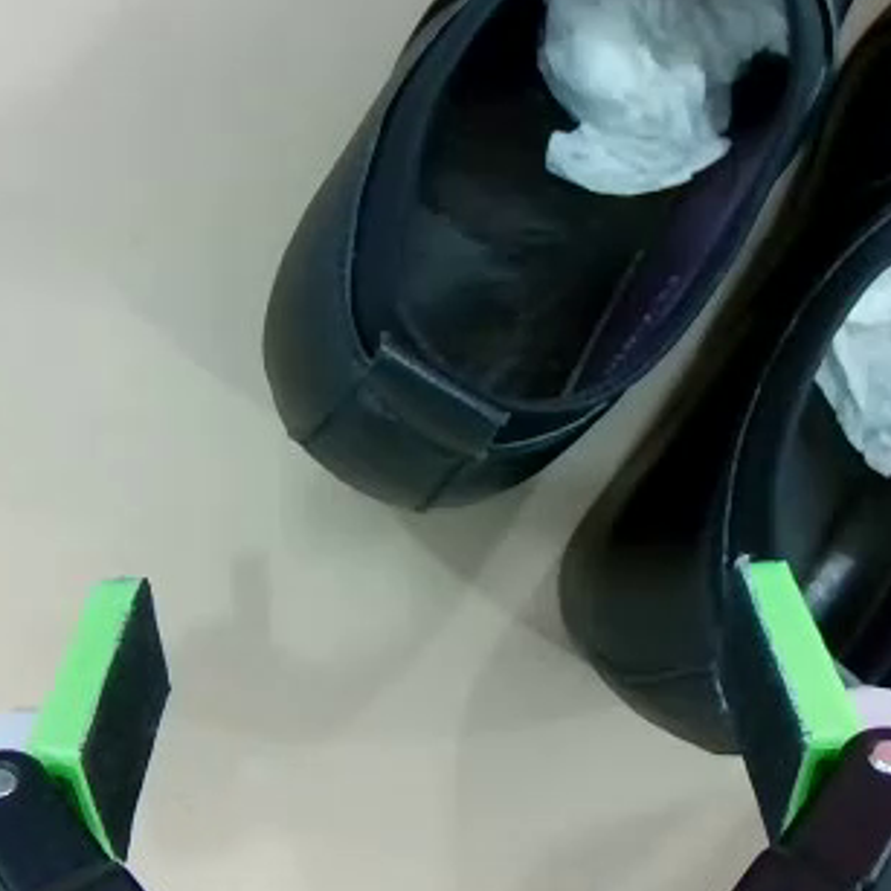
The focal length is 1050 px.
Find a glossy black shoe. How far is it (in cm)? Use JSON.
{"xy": [468, 303], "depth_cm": 23.3}
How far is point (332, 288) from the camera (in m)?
0.18
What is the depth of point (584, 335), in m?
0.23
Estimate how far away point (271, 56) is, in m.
0.27
